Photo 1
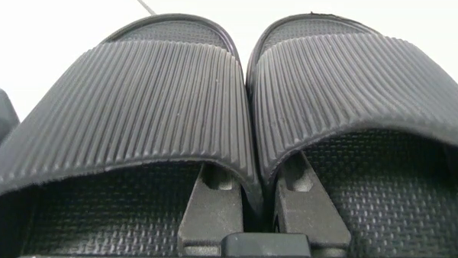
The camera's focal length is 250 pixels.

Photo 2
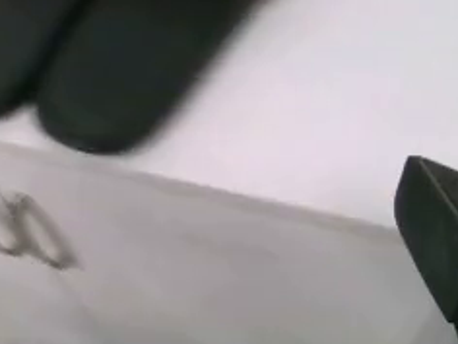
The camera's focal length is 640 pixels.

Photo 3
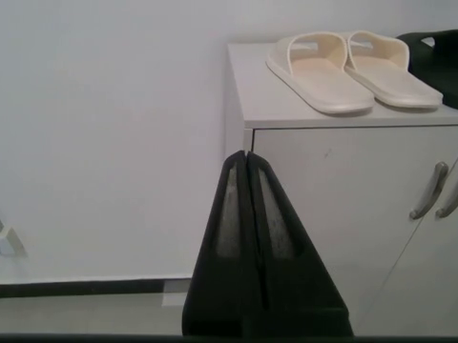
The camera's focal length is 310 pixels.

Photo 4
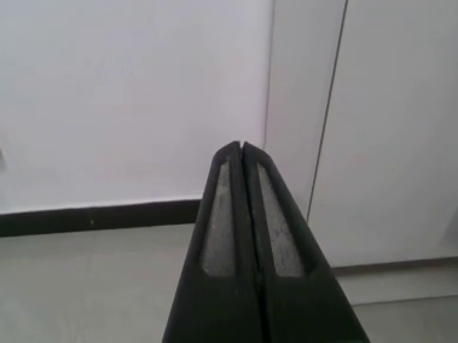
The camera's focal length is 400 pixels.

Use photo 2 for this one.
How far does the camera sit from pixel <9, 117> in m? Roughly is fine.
0.35 m
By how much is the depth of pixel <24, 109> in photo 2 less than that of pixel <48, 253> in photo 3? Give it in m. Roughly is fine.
0.55 m
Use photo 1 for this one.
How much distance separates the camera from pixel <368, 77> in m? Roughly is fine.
0.08 m
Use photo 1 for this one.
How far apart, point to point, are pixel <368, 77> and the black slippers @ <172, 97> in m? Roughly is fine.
0.06 m
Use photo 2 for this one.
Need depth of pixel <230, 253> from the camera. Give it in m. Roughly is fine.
0.39 m
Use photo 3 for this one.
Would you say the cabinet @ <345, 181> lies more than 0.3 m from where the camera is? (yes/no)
yes
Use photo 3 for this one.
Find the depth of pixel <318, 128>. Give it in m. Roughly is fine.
0.37 m
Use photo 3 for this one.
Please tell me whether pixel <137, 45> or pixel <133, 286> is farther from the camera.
pixel <133, 286>
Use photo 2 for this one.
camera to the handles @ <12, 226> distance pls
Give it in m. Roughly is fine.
0.48 m
